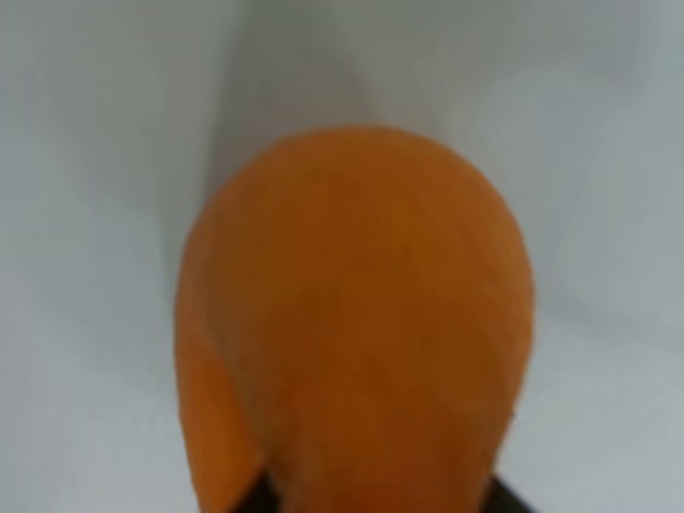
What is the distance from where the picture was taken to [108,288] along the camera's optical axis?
15.3 cm

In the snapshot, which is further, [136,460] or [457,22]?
[136,460]

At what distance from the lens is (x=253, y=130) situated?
141mm

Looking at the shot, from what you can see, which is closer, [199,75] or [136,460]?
[199,75]

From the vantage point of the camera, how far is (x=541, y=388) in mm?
166

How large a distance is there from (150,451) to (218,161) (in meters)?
0.078

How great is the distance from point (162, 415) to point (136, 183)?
0.060 meters

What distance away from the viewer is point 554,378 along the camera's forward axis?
0.542 ft

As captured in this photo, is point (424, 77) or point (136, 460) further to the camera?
point (136, 460)

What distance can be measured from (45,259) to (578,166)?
122 millimetres

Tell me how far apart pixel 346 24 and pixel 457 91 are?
1.08 inches

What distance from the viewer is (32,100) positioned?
13.7 cm

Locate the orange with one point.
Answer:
[352, 322]

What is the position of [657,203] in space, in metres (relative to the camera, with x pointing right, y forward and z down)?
(0.072, 0.150, -0.012)

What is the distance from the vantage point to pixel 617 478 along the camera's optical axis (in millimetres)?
117

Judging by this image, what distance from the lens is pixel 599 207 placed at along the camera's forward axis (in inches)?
5.90

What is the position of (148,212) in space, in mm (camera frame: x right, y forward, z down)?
(-44, 147, -10)

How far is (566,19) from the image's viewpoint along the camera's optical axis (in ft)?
0.445
